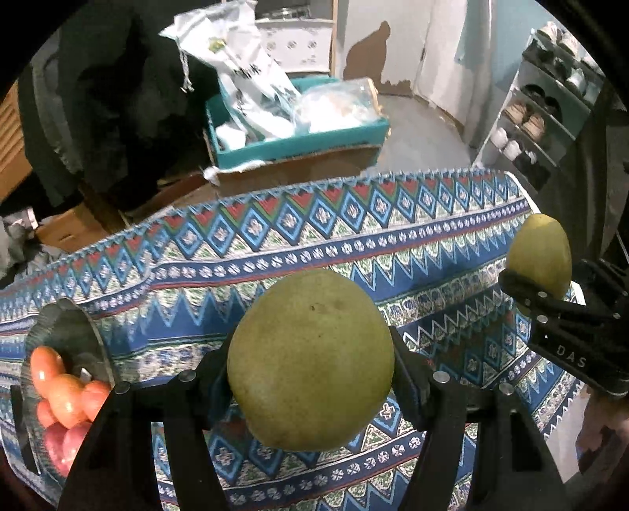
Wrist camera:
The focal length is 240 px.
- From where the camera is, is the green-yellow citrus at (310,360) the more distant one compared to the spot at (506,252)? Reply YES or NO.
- NO
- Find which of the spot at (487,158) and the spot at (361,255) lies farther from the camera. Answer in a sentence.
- The spot at (487,158) is more distant.
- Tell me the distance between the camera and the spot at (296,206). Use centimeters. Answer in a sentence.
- I'd say 25.2 centimetres.
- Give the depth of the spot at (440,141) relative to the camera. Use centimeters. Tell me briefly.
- Approximately 107.5 centimetres.
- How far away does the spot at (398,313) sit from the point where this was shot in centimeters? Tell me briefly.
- 22.5 centimetres or so.
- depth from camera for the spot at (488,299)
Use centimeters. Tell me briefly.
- About 23.5 centimetres.
